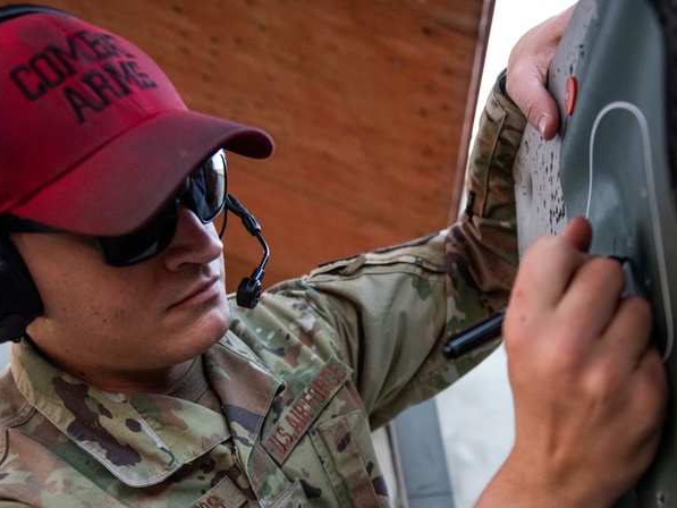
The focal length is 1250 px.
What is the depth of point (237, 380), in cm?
99.9
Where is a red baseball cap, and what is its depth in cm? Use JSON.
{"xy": [67, 128], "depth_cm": 83.8}
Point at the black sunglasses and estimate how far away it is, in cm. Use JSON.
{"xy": [159, 225], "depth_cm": 84.8}
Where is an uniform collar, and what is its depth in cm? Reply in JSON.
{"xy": [149, 418], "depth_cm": 91.9}
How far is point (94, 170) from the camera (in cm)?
83.3
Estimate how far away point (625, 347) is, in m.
0.636
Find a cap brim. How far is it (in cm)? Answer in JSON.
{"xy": [137, 174], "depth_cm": 82.8}
